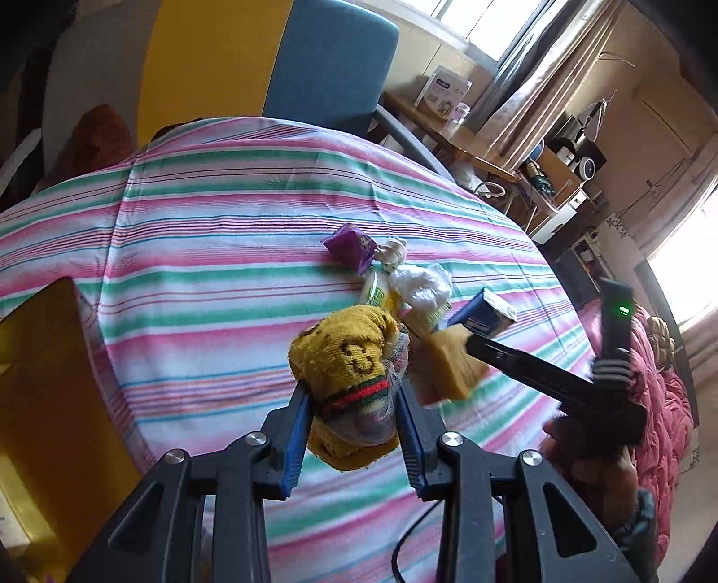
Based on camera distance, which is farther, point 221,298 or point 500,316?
point 500,316

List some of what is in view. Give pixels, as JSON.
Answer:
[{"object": "yellow box", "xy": [40, 403]}]

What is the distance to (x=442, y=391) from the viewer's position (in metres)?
0.260

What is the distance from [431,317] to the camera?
0.908 ft

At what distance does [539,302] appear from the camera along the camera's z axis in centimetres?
47.3

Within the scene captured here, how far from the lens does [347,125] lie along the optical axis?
0.756 meters

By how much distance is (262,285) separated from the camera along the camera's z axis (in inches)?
10.01

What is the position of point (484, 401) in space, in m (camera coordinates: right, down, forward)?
(0.155, 0.103, 0.287)

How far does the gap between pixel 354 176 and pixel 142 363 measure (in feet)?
1.156

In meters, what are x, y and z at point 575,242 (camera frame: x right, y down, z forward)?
(2.042, -0.648, 1.869)

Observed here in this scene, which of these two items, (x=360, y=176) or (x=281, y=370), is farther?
(x=360, y=176)

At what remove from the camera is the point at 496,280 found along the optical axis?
434mm

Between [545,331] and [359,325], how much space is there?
0.478m

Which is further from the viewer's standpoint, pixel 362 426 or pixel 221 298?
pixel 221 298

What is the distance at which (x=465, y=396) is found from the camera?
0.243 m

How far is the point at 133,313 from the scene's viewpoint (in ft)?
0.607

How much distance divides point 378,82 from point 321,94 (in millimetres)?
205
